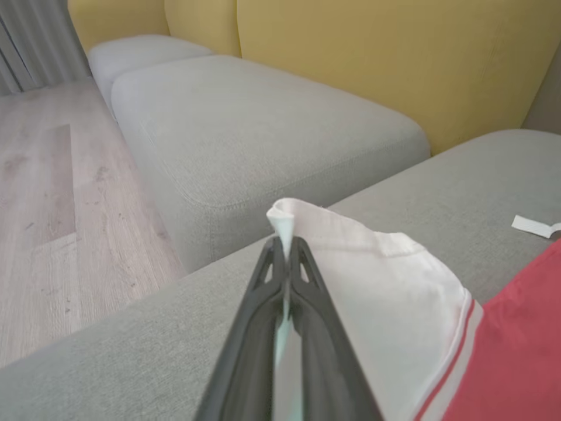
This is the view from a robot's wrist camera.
- proximity winner the spot at pixel (447, 212) vs the yellow backrest at pixel (378, 58): The spot at pixel (447, 212).
- the spot at pixel (183, 88) vs the spot at pixel (39, 19) farther: The spot at pixel (39, 19).
- the spot at pixel (447, 212)–the yellow backrest at pixel (378, 58) distance: 22.2 inches.
- the spot at pixel (32, 183) z distance from camera: 47.0 inches.
- the spot at pixel (28, 147) or the spot at pixel (501, 362) in front: The spot at pixel (501, 362).
- distance between the spot at pixel (183, 88) and the spot at pixel (28, 147): 49.3 inches.
